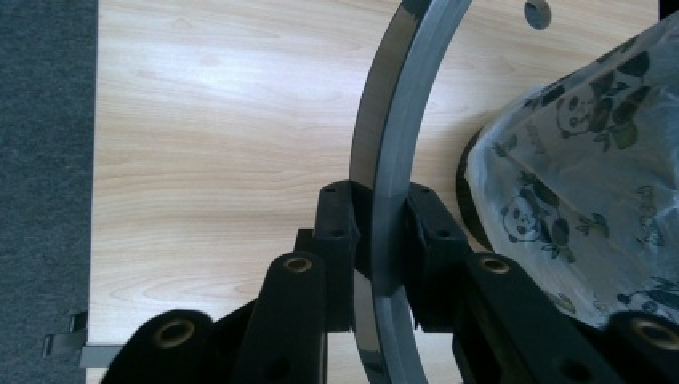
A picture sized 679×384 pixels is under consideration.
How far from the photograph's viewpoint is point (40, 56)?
875 mm

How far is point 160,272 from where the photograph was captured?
354 mm

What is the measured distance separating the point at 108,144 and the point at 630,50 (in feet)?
1.492

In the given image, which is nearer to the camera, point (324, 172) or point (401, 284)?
point (401, 284)

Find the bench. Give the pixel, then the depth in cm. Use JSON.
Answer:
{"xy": [208, 144], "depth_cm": 37.1}

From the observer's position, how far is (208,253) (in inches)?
14.47

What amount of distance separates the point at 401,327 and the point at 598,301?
253mm

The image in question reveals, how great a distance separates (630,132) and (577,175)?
0.048 metres

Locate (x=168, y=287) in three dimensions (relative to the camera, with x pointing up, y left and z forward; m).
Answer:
(-0.098, 0.175, 0.355)

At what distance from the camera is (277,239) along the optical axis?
0.388m

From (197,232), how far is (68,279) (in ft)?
2.494

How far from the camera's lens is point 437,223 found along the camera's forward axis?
0.082 m

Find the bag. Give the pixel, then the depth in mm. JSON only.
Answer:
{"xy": [577, 175], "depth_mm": 267}

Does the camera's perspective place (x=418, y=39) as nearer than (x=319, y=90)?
Yes

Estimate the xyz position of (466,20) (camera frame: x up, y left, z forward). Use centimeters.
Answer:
(23.5, -17.4, 46.9)

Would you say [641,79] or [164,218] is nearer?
[641,79]

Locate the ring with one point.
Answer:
(393, 160)

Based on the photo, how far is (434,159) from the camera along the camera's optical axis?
44.8cm

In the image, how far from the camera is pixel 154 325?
59mm

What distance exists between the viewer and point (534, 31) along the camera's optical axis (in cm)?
49.9
